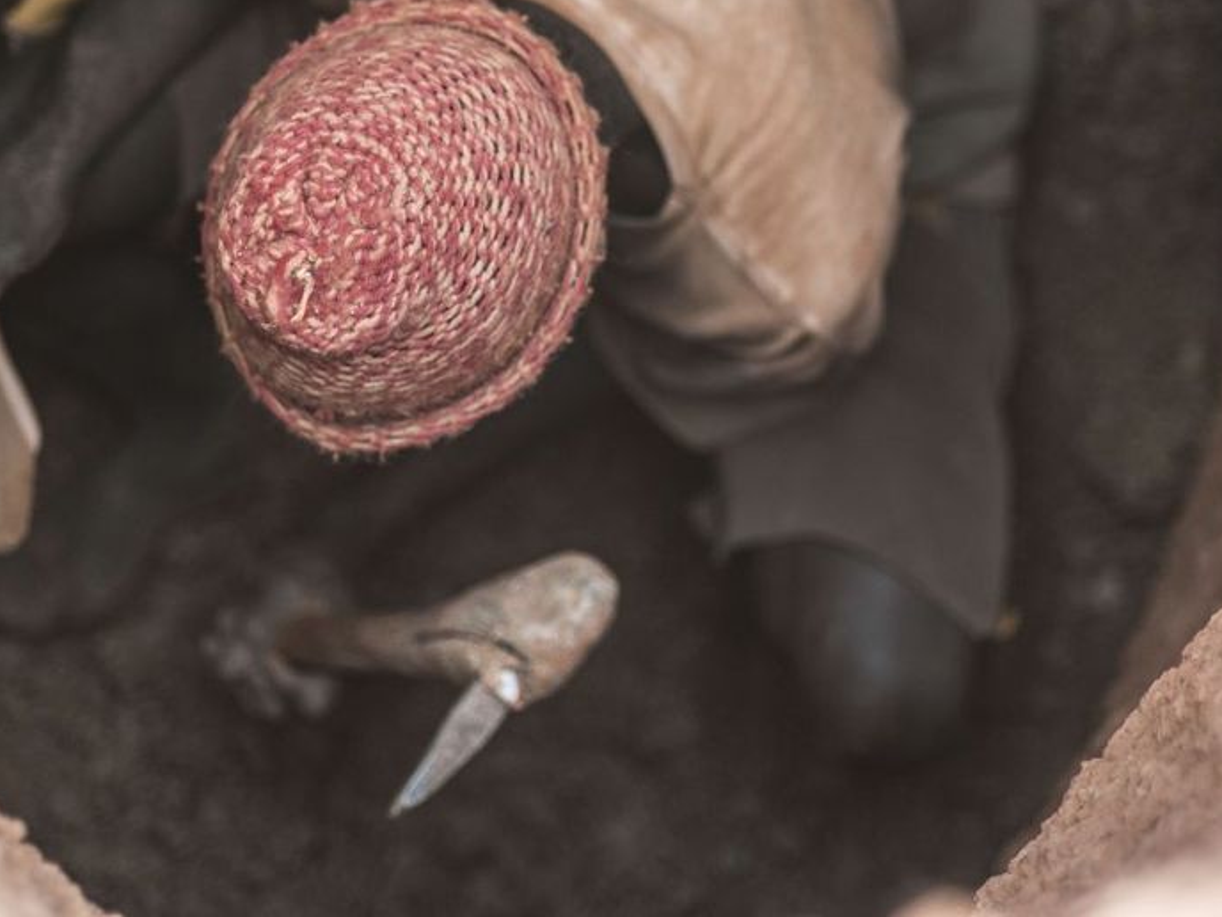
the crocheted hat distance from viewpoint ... 5.0 ft
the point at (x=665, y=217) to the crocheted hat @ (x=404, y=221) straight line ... 0.9 ft
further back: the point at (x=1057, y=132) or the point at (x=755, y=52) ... the point at (x=1057, y=132)
